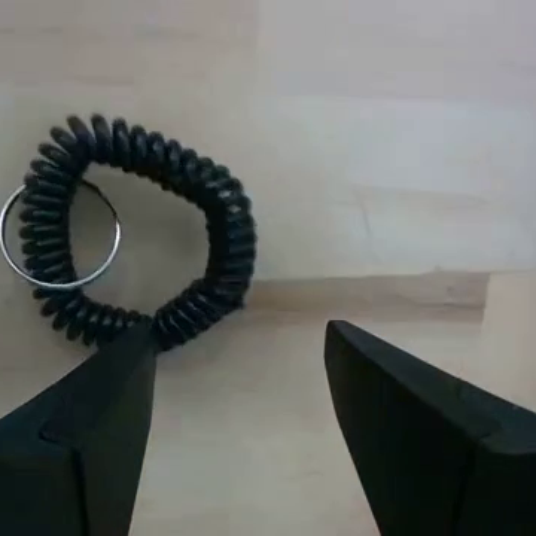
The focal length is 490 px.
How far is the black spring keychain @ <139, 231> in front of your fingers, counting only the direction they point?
10 millimetres
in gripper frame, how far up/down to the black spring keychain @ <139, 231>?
24 millimetres up
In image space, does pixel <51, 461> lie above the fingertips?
no
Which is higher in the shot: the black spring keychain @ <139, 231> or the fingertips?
the black spring keychain @ <139, 231>
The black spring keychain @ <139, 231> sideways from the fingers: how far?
25 millimetres to the left
